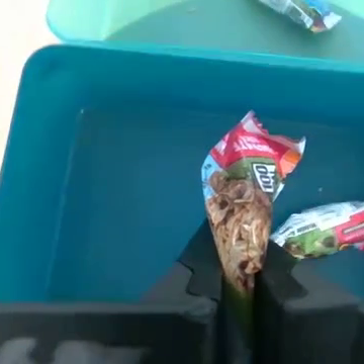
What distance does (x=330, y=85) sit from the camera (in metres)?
0.194

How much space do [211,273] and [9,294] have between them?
7.16 inches

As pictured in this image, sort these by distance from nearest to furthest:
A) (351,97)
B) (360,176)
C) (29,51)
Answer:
1. (351,97)
2. (360,176)
3. (29,51)

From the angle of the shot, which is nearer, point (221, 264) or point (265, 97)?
point (221, 264)

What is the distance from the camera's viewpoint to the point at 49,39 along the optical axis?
0.900 ft

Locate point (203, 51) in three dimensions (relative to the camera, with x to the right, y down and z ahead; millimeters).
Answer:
(13, -76, 187)

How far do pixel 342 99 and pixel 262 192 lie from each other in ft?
0.531

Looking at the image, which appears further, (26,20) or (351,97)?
(26,20)

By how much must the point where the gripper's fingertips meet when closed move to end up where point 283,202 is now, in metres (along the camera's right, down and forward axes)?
(0.062, -0.003, 0.128)

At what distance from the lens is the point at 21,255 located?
20.9 centimetres

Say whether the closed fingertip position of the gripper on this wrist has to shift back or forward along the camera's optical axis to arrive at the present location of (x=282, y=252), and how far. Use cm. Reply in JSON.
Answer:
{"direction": "back", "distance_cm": 3.2}

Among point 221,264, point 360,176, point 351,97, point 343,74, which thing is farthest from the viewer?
point 360,176

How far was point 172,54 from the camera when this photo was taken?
0.188m

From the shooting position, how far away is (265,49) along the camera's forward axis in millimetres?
257

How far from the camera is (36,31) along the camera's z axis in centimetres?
27.6

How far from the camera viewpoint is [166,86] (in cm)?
22.6

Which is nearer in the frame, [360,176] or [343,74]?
[343,74]

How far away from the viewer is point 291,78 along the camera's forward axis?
193 millimetres

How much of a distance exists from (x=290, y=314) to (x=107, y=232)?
20.9 centimetres

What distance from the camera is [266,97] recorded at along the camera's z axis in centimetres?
22.1

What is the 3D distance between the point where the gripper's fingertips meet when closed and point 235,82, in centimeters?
13.0

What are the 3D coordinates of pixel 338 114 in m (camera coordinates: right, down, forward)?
(0.112, -0.048, 0.229)

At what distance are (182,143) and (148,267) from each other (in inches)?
3.80

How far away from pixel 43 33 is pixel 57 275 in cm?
19.9

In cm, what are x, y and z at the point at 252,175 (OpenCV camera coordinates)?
(1.8, -0.2, 8.4)

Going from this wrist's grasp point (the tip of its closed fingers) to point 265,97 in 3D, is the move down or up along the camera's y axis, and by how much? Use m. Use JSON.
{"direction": "up", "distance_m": 0.076}

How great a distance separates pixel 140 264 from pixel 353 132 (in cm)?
18.6
